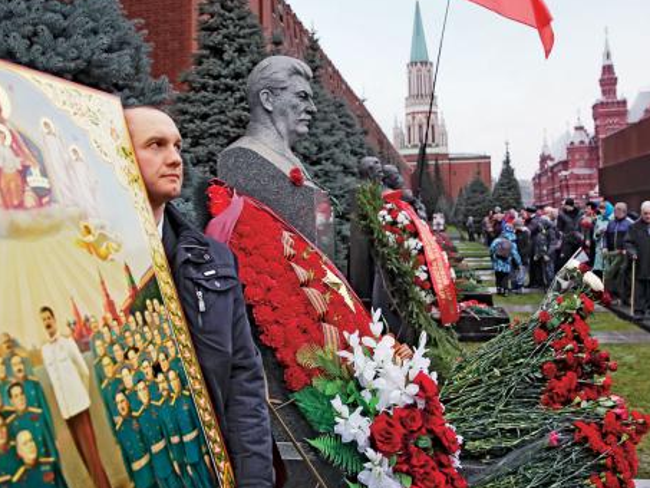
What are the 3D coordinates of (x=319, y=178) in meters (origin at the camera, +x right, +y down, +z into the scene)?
(-0.13, -1.44, 15.49)

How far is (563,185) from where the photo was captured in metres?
71.4

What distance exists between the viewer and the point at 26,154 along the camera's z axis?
1283 millimetres

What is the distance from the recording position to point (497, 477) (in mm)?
3773

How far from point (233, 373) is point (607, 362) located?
3315mm

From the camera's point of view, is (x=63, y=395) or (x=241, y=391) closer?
(x=63, y=395)

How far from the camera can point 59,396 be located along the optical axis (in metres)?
1.20

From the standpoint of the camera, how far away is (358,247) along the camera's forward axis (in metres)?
5.63

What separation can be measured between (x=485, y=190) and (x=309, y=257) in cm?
6191

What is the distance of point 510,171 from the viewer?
2078 inches

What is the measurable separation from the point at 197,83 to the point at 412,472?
9.23 metres

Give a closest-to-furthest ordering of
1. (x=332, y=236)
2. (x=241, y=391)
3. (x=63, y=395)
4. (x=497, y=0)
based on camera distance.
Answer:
1. (x=63, y=395)
2. (x=241, y=391)
3. (x=332, y=236)
4. (x=497, y=0)

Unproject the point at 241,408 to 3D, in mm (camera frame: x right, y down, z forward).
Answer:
(-232, 459, 1966)

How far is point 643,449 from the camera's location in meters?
5.43

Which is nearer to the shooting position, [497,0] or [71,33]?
[71,33]

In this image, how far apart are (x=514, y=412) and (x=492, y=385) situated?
12.8 inches

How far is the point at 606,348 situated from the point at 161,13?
11272 mm

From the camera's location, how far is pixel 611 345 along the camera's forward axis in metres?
10.1

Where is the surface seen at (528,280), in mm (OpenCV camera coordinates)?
(5846, 1049, 20046)

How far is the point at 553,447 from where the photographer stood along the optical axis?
3922mm

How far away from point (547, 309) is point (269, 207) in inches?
86.6

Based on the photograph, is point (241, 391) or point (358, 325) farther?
point (358, 325)

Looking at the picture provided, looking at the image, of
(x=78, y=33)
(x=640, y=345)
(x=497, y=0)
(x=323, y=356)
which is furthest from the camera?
(x=640, y=345)
